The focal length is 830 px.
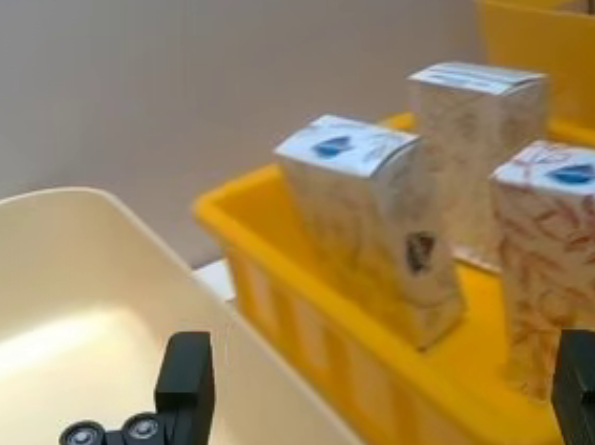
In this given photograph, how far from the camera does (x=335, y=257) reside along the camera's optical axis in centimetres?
37.9

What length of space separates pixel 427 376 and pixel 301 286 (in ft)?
0.256

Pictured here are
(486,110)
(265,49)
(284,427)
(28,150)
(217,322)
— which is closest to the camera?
(284,427)

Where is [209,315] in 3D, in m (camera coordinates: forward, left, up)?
(0.320, 0.033, -0.035)

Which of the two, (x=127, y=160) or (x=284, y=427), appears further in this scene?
(x=127, y=160)

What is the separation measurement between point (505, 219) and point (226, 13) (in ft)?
0.757

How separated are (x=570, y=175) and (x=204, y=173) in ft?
0.836

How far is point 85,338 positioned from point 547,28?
29.9 centimetres

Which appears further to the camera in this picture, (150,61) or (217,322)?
(150,61)

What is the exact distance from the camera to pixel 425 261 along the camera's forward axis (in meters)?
0.359

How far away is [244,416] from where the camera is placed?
0.318 metres

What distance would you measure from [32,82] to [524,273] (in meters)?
0.268

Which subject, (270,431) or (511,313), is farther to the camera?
(511,313)

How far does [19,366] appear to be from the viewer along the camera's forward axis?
437mm

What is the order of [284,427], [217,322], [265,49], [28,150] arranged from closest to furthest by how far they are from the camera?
[284,427] < [217,322] < [28,150] < [265,49]

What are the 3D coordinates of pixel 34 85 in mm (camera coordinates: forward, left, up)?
(431, 133, 70)

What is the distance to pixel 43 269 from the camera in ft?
1.473

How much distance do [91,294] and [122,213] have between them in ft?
0.245

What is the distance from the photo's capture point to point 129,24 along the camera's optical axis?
0.442 m

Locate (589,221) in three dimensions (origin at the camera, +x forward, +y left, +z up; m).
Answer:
(0.276, -0.100, 0.000)

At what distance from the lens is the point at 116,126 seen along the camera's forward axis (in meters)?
0.458

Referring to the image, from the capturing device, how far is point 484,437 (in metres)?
0.227

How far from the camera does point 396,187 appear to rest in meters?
0.336
